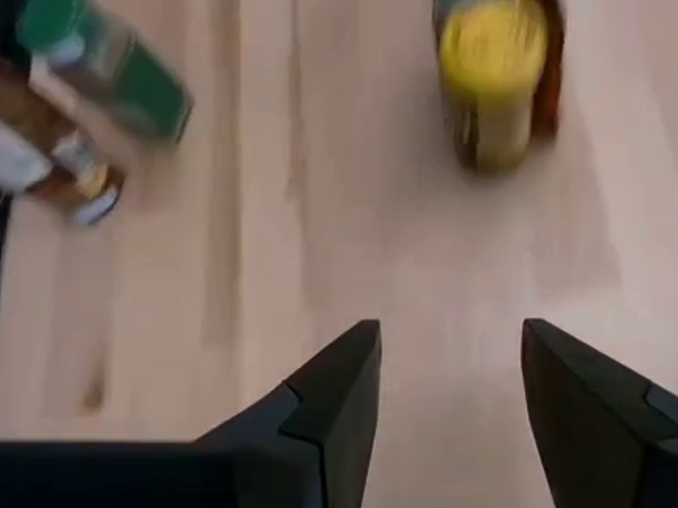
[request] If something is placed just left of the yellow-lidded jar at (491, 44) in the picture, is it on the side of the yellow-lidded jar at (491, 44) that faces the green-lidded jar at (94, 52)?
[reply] Yes.
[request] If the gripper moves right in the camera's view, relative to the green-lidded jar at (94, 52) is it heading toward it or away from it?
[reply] Away from it.
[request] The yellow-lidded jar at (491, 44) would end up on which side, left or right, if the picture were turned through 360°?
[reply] Right.
